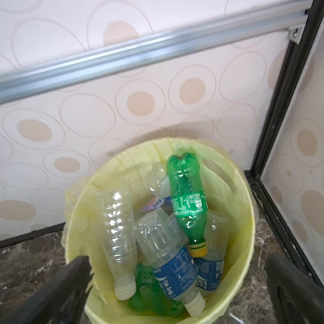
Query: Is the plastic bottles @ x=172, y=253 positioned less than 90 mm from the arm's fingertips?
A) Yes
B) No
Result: B)
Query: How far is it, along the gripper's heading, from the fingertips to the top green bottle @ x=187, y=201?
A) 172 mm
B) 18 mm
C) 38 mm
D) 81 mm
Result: A)
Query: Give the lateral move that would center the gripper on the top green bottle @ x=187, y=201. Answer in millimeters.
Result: 17 mm to the right
